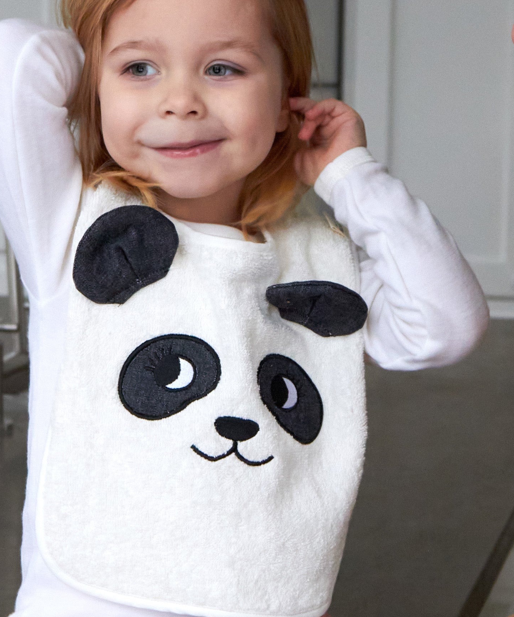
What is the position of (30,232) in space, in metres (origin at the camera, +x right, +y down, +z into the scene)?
(-0.19, -0.06, 0.81)

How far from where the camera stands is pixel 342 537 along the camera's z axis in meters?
0.84

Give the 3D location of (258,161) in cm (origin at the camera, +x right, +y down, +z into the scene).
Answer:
(0, -13, 85)

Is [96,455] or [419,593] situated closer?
[96,455]

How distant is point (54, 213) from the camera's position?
824 mm

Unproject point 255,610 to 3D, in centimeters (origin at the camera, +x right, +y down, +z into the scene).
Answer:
(0, 23, 77)

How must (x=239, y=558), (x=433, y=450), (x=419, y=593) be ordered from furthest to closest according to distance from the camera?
1. (x=433, y=450)
2. (x=419, y=593)
3. (x=239, y=558)

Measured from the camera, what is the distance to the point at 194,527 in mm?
772

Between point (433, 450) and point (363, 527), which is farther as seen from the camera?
point (433, 450)

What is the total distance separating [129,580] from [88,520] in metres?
0.06

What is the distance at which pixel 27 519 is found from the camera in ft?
2.72

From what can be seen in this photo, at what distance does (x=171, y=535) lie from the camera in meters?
0.77

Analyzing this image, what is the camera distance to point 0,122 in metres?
0.80

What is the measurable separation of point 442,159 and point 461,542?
6.53 ft

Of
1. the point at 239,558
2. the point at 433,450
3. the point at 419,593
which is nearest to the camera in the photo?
the point at 239,558

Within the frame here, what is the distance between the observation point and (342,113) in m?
0.92

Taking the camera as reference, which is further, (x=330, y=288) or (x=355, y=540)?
(x=355, y=540)

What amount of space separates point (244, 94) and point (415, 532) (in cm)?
54

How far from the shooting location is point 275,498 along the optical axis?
793 mm

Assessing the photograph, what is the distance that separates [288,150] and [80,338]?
0.94 feet

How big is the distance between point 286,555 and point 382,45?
2.30m

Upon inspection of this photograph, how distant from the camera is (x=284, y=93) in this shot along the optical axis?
92 centimetres

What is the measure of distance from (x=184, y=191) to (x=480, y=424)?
783 mm
